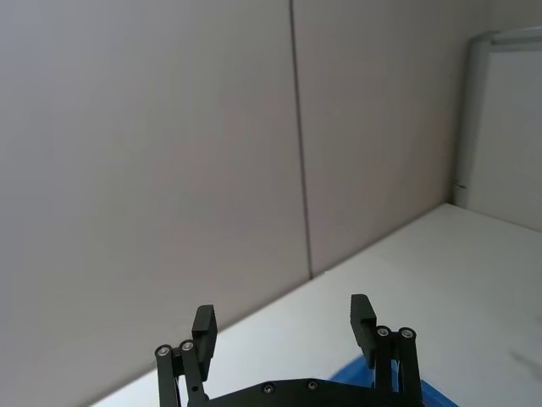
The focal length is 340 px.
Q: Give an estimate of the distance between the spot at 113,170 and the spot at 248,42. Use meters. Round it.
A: Approx. 0.22m
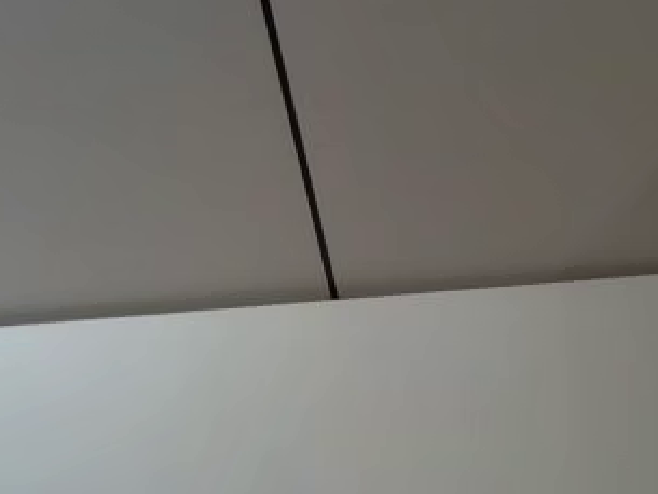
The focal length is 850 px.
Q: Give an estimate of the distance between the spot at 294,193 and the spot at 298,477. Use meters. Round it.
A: Approx. 0.16m
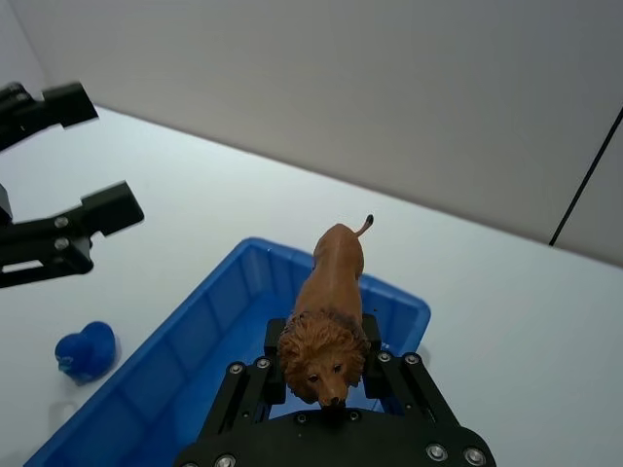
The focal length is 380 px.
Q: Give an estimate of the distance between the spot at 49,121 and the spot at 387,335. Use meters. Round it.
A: Approx. 0.29m
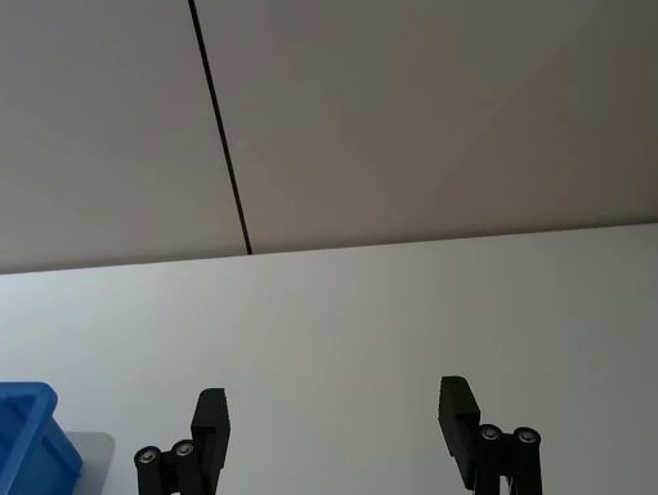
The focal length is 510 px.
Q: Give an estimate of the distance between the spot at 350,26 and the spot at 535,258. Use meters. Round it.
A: Approx. 0.26m
